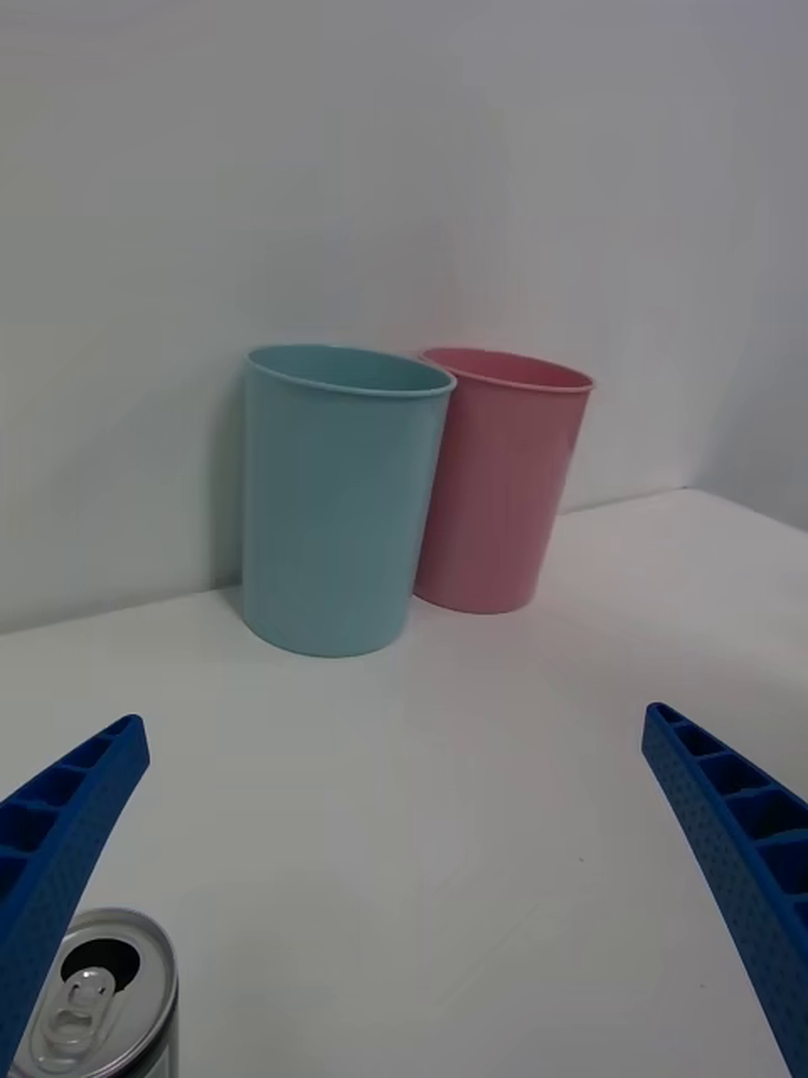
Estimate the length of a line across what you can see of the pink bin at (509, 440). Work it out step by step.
Actual span ≈ 26.3 cm
Edge pixels: (498, 611), (508, 354)
Span in pixels = √((508 - 498)² + (611 - 354)²) = 257 px
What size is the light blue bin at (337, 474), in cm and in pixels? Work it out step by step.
Actual span ≈ 26.4 cm
Edge pixels: (316, 653), (354, 349)
Span in pixels = √((354 - 316)² + (653 - 349)²) = 306 px
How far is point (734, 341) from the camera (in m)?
0.946
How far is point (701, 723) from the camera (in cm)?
51.0
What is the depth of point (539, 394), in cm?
54.6
